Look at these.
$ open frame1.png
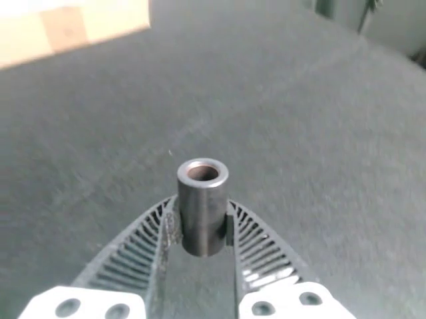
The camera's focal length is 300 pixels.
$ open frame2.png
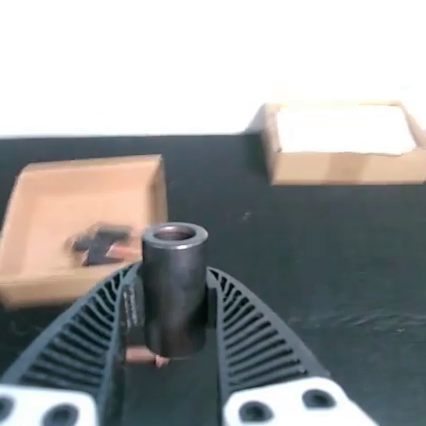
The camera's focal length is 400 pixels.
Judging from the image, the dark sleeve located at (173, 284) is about 4.2cm long.
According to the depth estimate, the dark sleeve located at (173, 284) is 11.7cm from the camera.
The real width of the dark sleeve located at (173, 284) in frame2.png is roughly 1.9cm.
